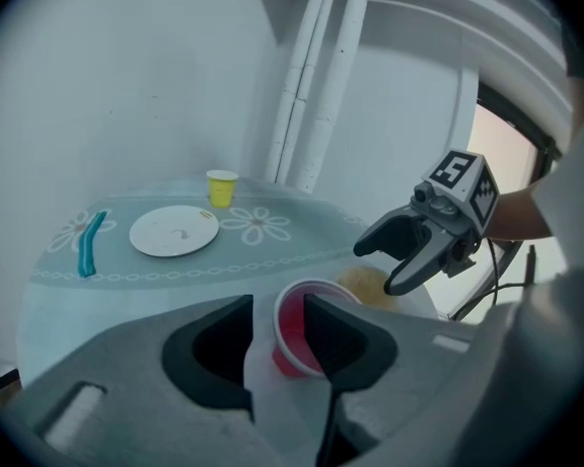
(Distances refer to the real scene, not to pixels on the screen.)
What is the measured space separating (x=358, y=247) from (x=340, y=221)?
25.9cm

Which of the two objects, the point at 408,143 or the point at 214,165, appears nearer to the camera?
the point at 408,143

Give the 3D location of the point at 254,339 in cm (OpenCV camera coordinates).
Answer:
(-3.7, 11.2, 14.1)

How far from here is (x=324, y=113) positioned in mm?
483

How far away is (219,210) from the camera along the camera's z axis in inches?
13.03

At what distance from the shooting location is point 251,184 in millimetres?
548

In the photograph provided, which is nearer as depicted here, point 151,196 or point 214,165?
point 151,196

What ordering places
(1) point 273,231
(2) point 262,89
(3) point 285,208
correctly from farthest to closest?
1. (2) point 262,89
2. (3) point 285,208
3. (1) point 273,231

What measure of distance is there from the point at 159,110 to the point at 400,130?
38.33 inches

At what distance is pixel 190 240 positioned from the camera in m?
0.219

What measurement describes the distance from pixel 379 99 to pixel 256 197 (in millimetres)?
717

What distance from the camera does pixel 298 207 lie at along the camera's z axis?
471 mm

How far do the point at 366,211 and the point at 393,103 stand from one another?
0.517 meters

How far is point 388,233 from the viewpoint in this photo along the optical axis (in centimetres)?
21.1

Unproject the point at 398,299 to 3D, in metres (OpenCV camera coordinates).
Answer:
(0.193, 0.121, 0.238)

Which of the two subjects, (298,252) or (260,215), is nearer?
(298,252)

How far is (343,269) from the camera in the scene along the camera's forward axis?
0.277 metres

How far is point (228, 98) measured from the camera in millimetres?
555

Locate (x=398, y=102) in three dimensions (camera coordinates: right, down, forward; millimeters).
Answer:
(478, -554, 454)

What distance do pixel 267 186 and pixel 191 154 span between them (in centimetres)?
40.5

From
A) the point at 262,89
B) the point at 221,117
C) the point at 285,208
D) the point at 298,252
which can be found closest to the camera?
the point at 298,252

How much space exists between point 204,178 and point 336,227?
1.568 feet

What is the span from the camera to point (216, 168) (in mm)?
720
